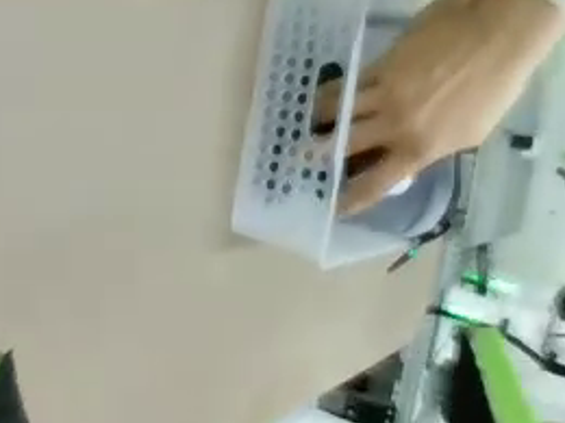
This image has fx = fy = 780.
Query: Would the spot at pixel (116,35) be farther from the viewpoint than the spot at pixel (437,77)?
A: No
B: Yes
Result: A: No
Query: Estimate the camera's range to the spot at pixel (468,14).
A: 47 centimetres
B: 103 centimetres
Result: A: 47 centimetres
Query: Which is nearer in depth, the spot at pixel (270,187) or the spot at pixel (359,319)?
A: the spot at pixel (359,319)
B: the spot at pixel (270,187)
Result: B: the spot at pixel (270,187)
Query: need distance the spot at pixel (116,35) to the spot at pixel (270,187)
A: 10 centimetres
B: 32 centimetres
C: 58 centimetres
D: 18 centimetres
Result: D: 18 centimetres
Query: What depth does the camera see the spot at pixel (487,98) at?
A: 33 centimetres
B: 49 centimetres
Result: B: 49 centimetres
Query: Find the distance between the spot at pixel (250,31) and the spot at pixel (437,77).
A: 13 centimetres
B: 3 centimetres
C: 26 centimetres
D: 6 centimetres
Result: A: 13 centimetres
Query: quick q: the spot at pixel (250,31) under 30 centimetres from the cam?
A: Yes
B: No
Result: B: No
